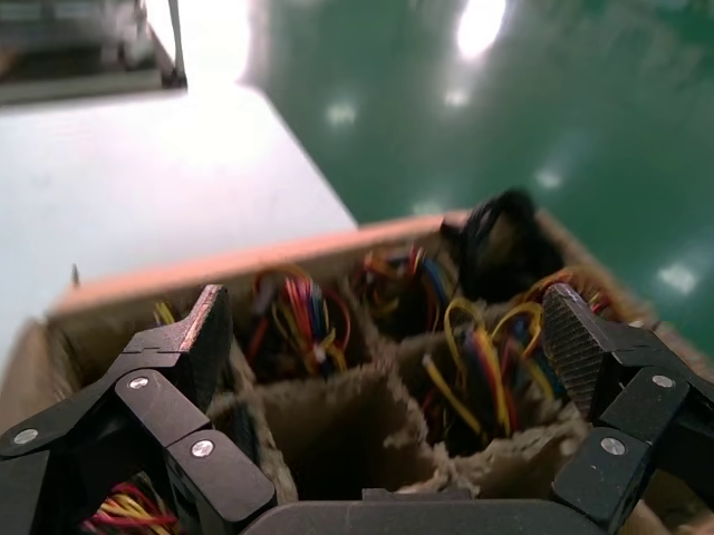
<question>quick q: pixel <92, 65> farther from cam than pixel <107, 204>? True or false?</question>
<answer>True</answer>
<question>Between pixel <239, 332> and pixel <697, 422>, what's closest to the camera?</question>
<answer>Should be pixel <697, 422>.</answer>
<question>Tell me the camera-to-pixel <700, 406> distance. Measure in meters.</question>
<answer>It's about 0.100 m away.</answer>
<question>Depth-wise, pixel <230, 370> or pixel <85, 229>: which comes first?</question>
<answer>Looks like pixel <230, 370>.</answer>
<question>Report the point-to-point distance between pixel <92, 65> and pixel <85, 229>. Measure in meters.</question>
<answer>Looks like 1.098 m.</answer>
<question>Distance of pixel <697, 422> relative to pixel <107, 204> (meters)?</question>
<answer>They're about 0.814 m apart.</answer>
